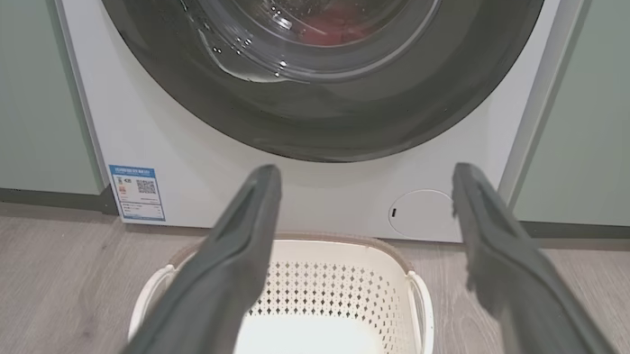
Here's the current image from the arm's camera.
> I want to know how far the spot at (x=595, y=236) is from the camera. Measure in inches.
30.6 in
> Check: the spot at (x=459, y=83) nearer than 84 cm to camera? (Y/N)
Y
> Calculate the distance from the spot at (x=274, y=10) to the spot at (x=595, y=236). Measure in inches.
27.4 in
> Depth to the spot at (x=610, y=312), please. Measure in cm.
69.2 cm
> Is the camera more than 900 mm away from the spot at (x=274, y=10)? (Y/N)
N
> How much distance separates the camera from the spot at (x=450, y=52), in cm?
50.6 cm
